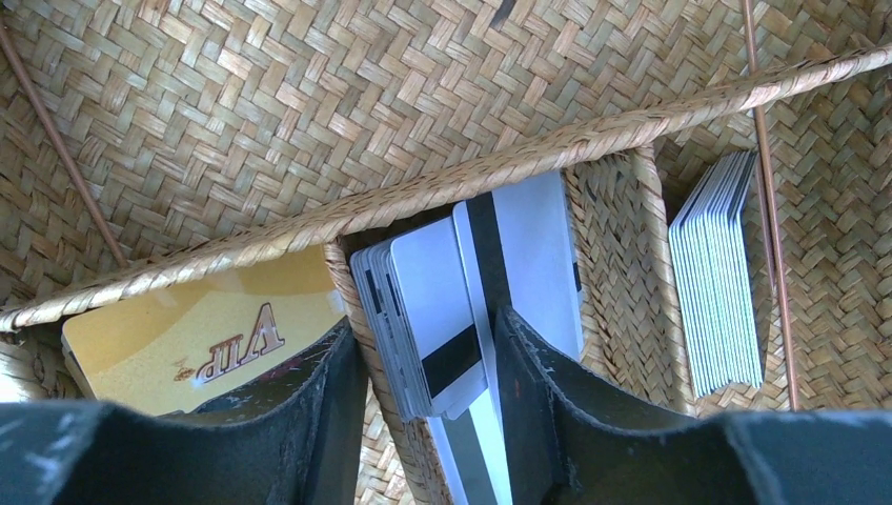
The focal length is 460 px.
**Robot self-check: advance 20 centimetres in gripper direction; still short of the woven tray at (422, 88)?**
no

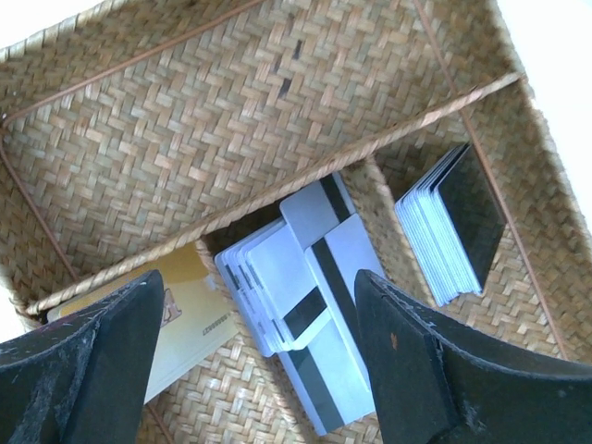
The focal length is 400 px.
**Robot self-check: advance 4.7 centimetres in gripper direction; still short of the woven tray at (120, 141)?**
yes

